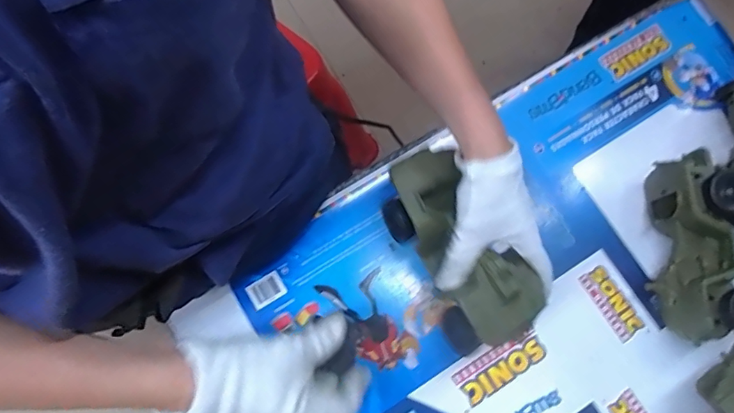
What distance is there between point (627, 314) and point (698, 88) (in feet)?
0.941

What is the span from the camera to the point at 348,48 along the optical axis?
2.820 ft

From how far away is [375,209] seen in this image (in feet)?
1.765

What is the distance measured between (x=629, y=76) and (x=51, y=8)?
569 mm

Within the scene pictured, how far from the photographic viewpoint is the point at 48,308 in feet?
1.010

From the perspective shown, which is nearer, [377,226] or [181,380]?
[181,380]

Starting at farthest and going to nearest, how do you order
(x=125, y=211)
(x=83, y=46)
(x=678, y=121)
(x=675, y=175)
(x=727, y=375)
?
(x=678, y=121) → (x=675, y=175) → (x=727, y=375) → (x=125, y=211) → (x=83, y=46)

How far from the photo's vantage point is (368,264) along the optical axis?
527 millimetres

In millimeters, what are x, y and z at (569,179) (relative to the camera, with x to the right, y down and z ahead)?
(231, -31, 532)

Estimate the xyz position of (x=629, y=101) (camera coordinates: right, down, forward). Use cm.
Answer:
(30.8, -12.3, 54.5)

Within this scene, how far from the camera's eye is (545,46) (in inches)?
53.38

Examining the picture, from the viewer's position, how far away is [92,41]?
7.38 inches

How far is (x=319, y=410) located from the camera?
1.215 ft

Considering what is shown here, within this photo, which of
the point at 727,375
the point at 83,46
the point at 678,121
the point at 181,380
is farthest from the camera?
the point at 678,121

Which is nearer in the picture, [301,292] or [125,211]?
[125,211]

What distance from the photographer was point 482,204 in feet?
1.263

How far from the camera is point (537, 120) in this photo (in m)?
0.547

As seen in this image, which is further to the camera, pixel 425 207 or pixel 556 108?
pixel 556 108

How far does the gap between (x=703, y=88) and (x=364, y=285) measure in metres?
0.460

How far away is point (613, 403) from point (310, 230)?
0.360 meters

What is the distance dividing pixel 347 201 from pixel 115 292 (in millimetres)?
258

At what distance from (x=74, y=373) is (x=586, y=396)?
1.445 ft

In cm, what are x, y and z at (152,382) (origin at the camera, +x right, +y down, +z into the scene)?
(-13.9, 11.5, 33.5)
